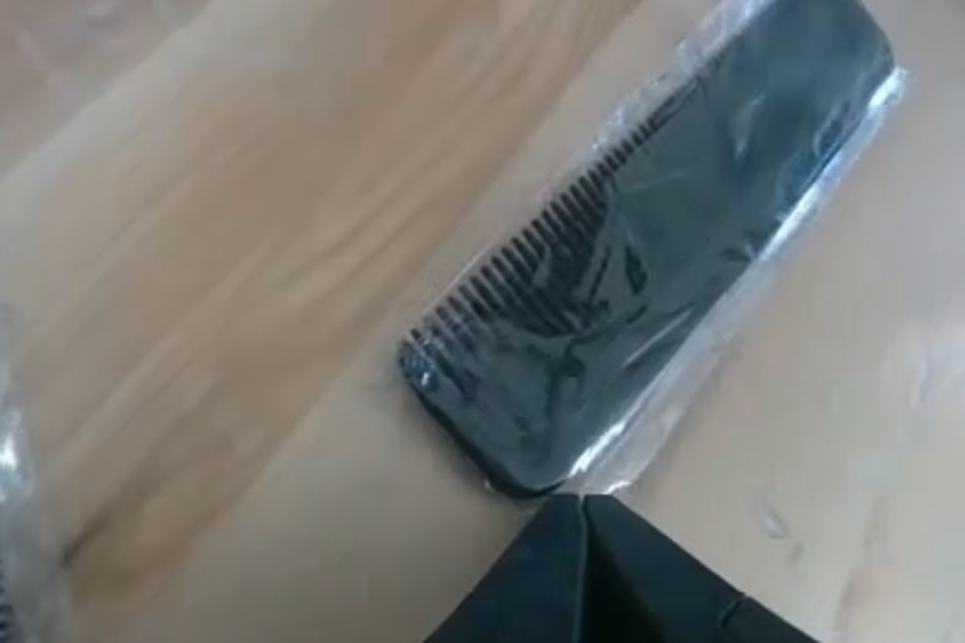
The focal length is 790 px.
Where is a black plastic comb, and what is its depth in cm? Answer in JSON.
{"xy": [671, 239], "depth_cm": 13.2}
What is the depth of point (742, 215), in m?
0.137
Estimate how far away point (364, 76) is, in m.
0.126
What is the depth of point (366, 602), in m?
0.108
